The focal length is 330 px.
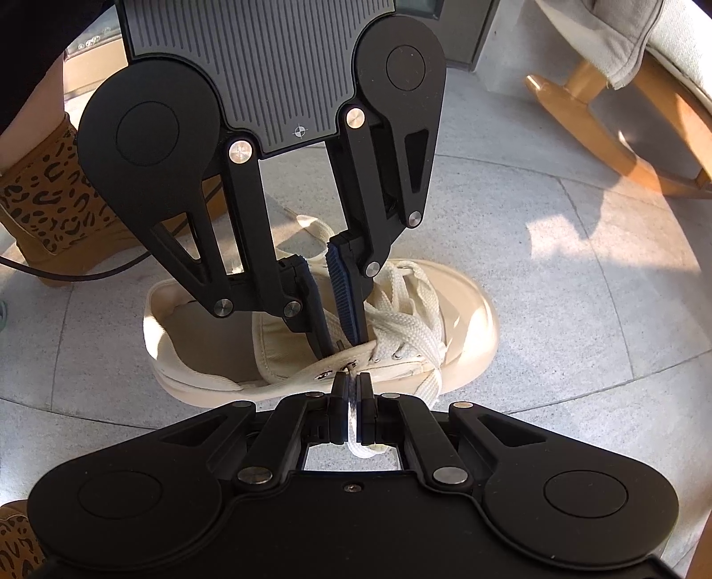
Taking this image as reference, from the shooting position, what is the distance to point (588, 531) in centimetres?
3.2

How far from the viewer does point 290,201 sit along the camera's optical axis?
31.8 cm

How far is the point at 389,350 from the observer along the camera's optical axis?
0.173 m

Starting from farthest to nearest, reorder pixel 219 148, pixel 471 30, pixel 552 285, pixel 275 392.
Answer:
pixel 471 30 → pixel 552 285 → pixel 275 392 → pixel 219 148

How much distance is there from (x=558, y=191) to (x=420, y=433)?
0.446 metres

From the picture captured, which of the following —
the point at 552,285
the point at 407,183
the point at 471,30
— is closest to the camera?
the point at 407,183

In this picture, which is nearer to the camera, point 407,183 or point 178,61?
point 178,61

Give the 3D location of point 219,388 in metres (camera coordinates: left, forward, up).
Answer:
(0.071, 0.162, -0.046)

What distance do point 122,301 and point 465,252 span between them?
0.332m

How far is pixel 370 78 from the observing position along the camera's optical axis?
0.311 feet

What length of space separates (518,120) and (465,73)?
156mm

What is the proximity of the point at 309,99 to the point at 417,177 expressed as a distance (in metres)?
0.055

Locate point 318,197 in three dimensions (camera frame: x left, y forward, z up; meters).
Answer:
(0.035, 0.324, 0.104)

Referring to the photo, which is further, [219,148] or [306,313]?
[306,313]

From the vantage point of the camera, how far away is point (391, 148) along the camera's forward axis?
0.114 m

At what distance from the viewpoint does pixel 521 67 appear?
427mm

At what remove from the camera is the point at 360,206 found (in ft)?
0.395

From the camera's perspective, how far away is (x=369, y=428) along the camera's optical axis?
106 mm

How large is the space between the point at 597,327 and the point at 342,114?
0.349m

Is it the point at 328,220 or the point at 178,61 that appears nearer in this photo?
the point at 178,61

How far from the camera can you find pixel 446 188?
1.148 feet

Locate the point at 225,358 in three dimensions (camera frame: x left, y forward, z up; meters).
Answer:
(0.083, 0.202, -0.037)

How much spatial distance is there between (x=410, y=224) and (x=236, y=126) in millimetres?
81
